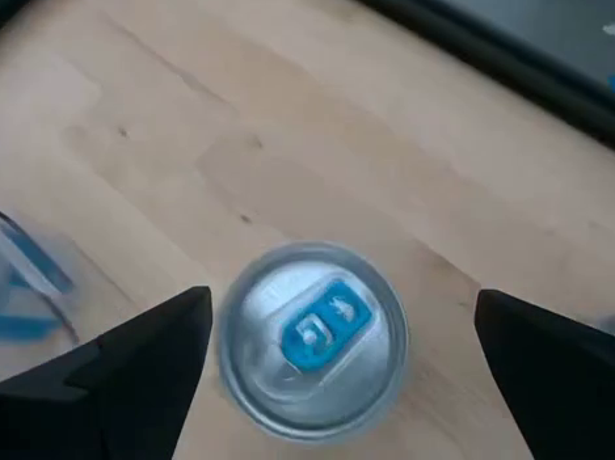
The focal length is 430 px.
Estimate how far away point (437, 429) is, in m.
0.219
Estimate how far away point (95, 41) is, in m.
0.315
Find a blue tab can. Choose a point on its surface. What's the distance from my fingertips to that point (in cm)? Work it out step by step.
Where the fingertips would meet: pixel (345, 298), depth ≈ 10.9 cm
Blue tab can: pixel (312, 328), depth ≈ 11.2 cm
Ahead = object depth - fingertip depth = 11.2 - 10.9 = 0.3 cm
Right of the fingertips ≈ -0.8 cm
Down from the fingertips ≈ 0.9 cm
Distance = √(ahead² + right² + down²) = √(0.3² + (-0.8)² + 0.9²) = 1.2 cm
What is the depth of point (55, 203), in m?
0.284
